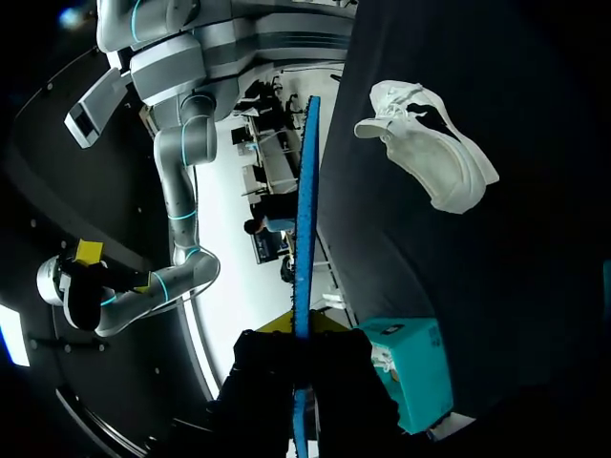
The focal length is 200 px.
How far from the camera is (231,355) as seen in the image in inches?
104.11

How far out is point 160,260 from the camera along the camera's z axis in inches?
106.68

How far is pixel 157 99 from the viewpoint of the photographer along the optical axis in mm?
391

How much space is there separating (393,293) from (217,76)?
896 mm

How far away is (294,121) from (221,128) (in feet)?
7.31

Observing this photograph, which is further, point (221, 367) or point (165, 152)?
point (221, 367)

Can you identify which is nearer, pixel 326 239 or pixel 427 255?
pixel 427 255

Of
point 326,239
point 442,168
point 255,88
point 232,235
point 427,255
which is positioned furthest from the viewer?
point 255,88

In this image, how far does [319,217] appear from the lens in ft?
3.48

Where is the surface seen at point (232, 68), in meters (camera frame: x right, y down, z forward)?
(-0.233, -0.540, 0.459)

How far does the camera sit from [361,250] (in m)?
0.68

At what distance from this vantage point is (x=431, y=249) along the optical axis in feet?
1.16

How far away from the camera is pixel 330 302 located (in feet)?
8.99

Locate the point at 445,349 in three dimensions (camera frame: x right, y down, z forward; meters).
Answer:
(0.331, 0.271, 0.327)

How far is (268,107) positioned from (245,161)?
52.05 inches

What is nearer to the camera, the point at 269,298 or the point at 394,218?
the point at 394,218

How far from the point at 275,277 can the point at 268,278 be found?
4.35 inches

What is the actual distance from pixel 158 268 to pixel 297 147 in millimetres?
3306

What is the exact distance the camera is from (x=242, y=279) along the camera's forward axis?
3.13m

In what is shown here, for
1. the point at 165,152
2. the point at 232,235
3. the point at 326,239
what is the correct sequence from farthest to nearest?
the point at 232,235 → the point at 326,239 → the point at 165,152

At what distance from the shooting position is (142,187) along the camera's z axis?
2970 mm

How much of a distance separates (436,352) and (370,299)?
36.8cm

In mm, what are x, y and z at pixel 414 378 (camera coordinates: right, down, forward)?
(240, 314, 303)
